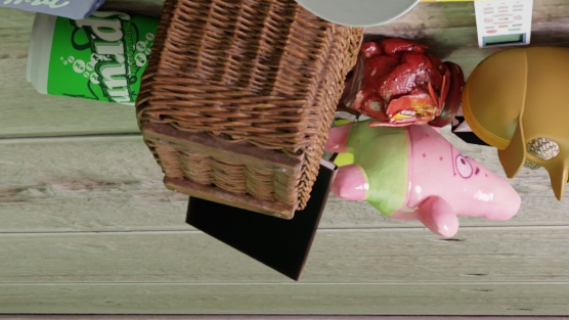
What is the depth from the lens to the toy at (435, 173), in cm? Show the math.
Edge pixels: (328, 137), (519, 211)
Real size parallel to the image plane ≈ 21.9 cm
Apparent size = √((519 − 328)² + (211 − 137)²) = 205 px
Focal length ≈ 940 px
Distance from the camera = focal length × real size / apparent size = 940 × 21.9 / 205 = 100.4 cm
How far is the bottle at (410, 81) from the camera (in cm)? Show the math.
Edge pixels: (347, 81), (464, 81)
Real size parallel to the image plane ≈ 11.7 cm
Apparent size = 464 − 347 = 117 px
Distance from the camera = focal length × real size / apparent size = 940 × 11.7 / 117 = 94.0 cm
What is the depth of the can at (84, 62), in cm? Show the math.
Edge pixels: (27, 55), (150, 55)
Real size parallel to the image plane ≈ 11.7 cm
Apparent size = 150 − 27 = 123 px
Distance from the camera = focal length × real size / apparent size = 940 × 11.7 / 123 = 89.4 cm
